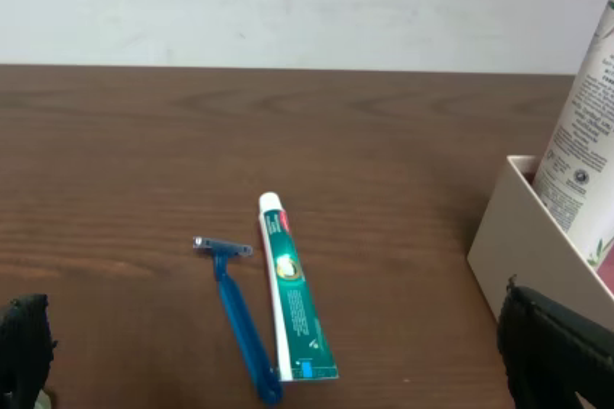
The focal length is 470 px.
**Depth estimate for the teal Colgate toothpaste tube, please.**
0.264 metres

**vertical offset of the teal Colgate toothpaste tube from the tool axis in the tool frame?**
0.146 metres down

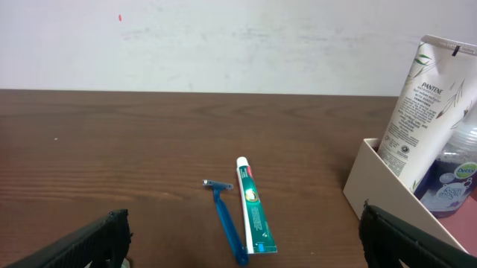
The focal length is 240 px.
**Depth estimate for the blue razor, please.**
0.256 metres

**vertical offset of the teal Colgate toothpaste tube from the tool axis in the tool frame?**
0.147 metres down

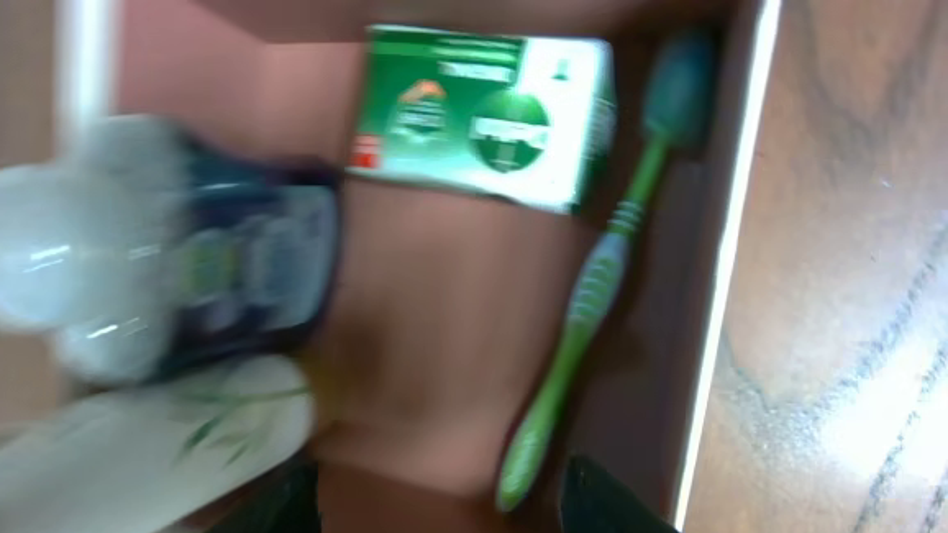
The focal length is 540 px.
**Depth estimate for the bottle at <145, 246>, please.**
0.140 metres

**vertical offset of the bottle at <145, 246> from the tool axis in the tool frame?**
0.022 metres up

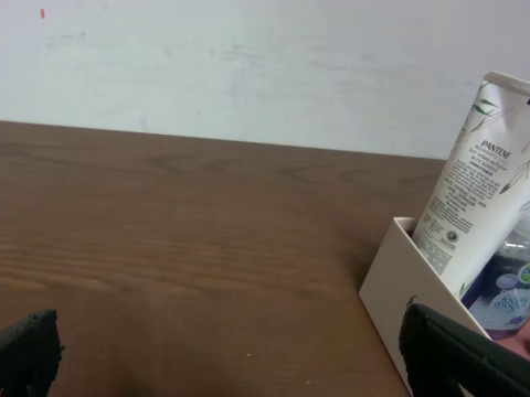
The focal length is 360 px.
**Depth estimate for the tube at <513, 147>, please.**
0.215 metres

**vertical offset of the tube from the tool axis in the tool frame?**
0.006 metres up

